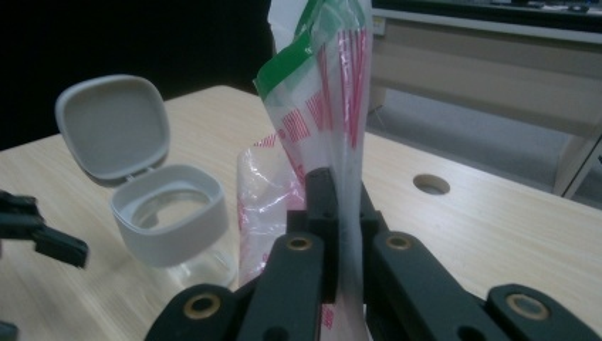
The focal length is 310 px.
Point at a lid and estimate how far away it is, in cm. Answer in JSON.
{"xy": [111, 117], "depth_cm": 23.4}
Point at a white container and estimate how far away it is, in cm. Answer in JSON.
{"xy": [168, 205], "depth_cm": 25.9}
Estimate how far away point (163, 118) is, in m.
0.265
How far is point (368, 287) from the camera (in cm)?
7.2
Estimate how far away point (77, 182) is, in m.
0.416
